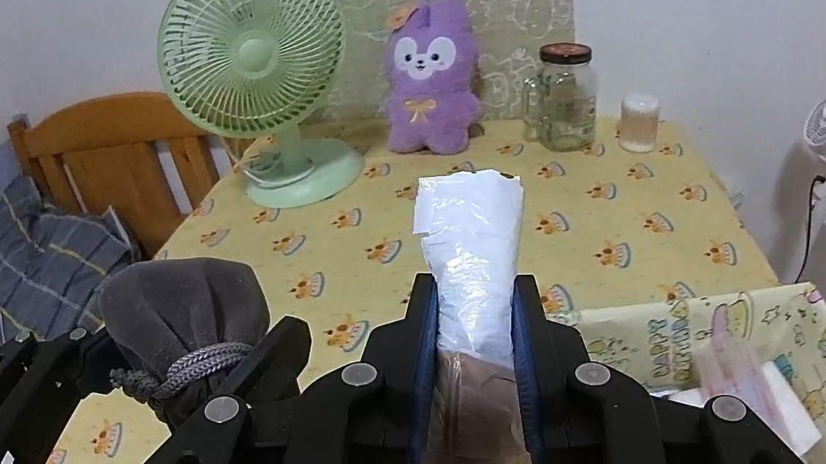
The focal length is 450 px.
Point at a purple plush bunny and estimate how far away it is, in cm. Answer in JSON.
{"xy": [430, 60], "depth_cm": 59.6}
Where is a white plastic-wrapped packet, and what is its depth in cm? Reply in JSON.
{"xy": [466, 217], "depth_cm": 11.8}
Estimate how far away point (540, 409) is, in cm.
7.2
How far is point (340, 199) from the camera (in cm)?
54.9
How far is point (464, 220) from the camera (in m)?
0.12
